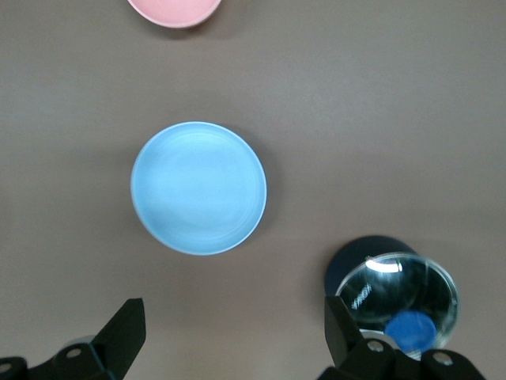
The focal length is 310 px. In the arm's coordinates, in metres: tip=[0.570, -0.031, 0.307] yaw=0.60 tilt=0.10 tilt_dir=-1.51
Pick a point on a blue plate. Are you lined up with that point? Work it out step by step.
Blue plate: at (199, 185)
Where the gripper would land: (255, 192)
Offset right in the picture ≈ -0.084 m
Offset up in the picture ≈ 0.009 m
Picture right, in the arm's axes = (cos(yaw), sin(yaw)) = (cos(0.60), sin(0.60)) = (0.825, 0.565)
Picture up, in the arm's axes = (-sin(yaw), cos(yaw)) = (-0.565, 0.825)
Move = offset right × picture right + offset up × picture up = -0.084 × (0.825, 0.565) + 0.009 × (-0.565, 0.825) = (-0.074, -0.040) m
New position = tip + move = (0.570, -0.031) + (-0.074, -0.040) = (0.496, -0.071) m
Distance to move = √((-0.074)² + (-0.040)²) = 0.084 m
Lined up (within 0.02 m)? 0.084 ≥ 0.02, so no
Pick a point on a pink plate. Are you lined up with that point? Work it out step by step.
Pink plate: at (171, 13)
Where the gripper would land: (255, 192)
Offset right in the picture ≈ -0.110 m
Offset up in the picture ≈ 0.245 m
Picture right, in the arm's axes = (cos(yaw), sin(yaw)) = (cos(0.60), sin(0.60)) = (0.825, 0.565)
Picture up, in the arm's axes = (-sin(yaw), cos(yaw)) = (-0.565, 0.825)
Move = offset right × picture right + offset up × picture up = -0.110 × (0.825, 0.565) + 0.245 × (-0.565, 0.825) = (-0.229, 0.140) m
New position = tip + move = (0.570, -0.031) + (-0.229, 0.140) = (0.341, 0.109) m
Distance to move = √((-0.229)² + 0.140²) = 0.268 m
Lined up (within 0.02 m)? 0.268 ≥ 0.02, so no
